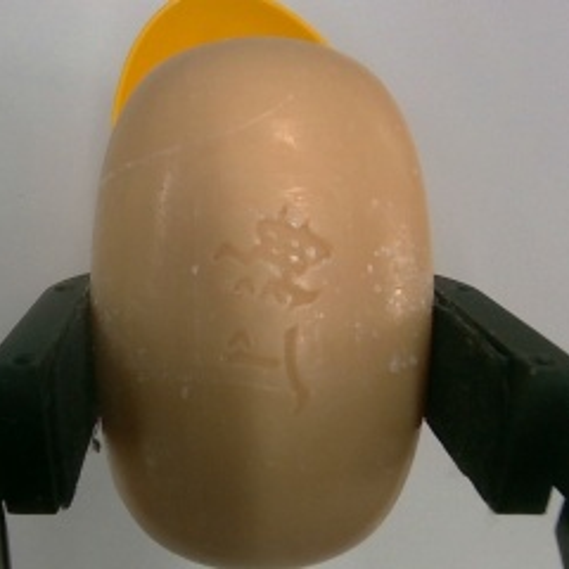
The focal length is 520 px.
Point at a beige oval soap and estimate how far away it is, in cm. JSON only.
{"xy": [261, 269], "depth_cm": 7.4}
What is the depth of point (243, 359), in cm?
7.5
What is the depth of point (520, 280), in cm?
19.8
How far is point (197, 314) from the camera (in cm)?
7.5
